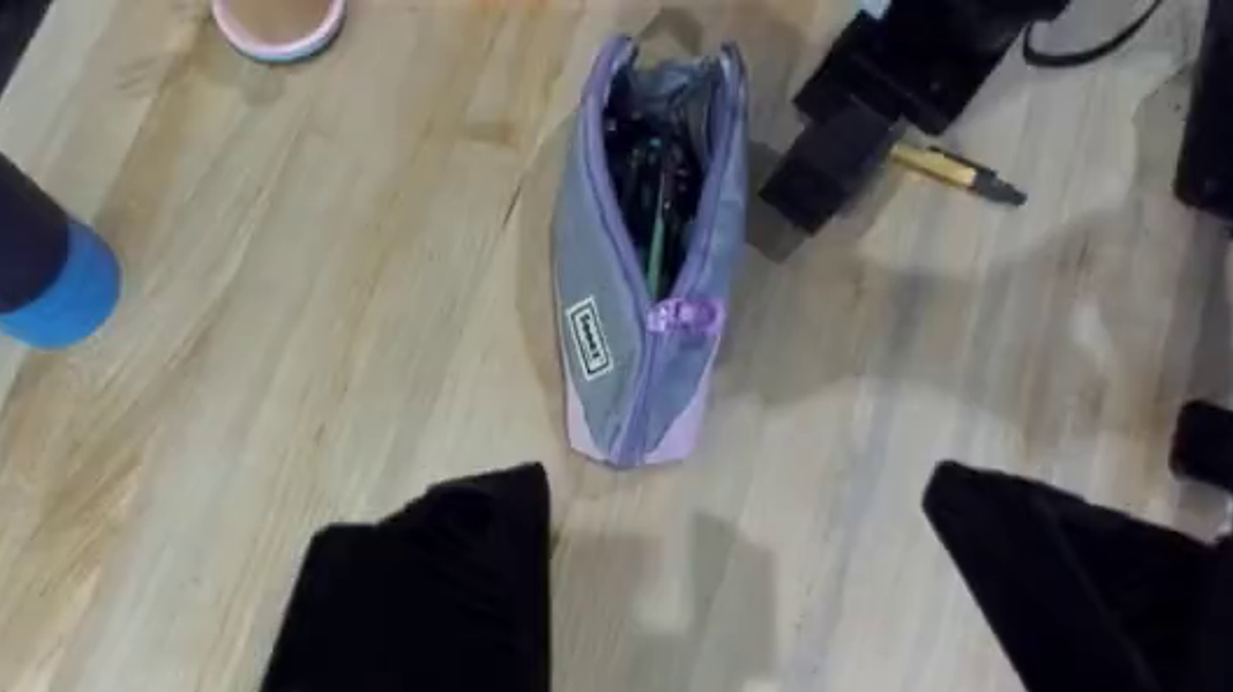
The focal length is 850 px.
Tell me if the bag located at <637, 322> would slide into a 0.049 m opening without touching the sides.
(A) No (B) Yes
(A) No
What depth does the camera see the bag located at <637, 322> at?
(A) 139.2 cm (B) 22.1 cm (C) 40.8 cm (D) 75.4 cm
(C) 40.8 cm
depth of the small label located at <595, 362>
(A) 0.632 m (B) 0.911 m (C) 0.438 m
(C) 0.438 m
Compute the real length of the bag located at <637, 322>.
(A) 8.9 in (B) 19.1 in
(A) 8.9 in
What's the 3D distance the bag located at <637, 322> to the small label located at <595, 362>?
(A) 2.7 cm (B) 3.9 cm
(B) 3.9 cm
